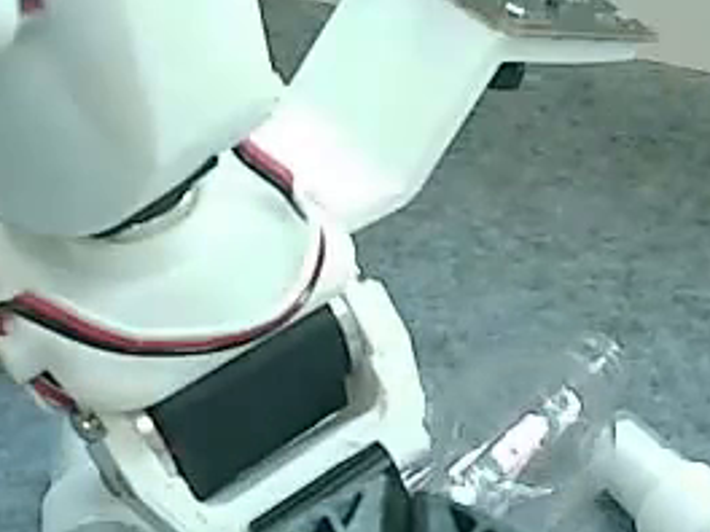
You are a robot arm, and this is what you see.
<question>How far is pixel [326, 170] from pixel [687, 189]? In cm, please. Round it. Spell it out.</question>
<answer>Twenty-two centimetres</answer>
<question>I'm checking: pixel [186, 135] further than 10 centimetres from the camera?</question>
<answer>Yes</answer>
<question>the depth at pixel [326, 170]? In cm, please. Round it. Spell it out.</question>
<answer>Nineteen centimetres</answer>
<question>Report the depth value at pixel [246, 71]. In cm, please. Round it. Spell it out.</question>
<answer>Fifteen centimetres</answer>
<question>Which is the more distant of pixel [547, 527] and pixel [687, 189]?</question>
<answer>Pixel [687, 189]</answer>
<question>Camera-to-pixel [181, 232] range? In cm, please. Round it. Spell it out.</question>
<answer>Seventeen centimetres</answer>
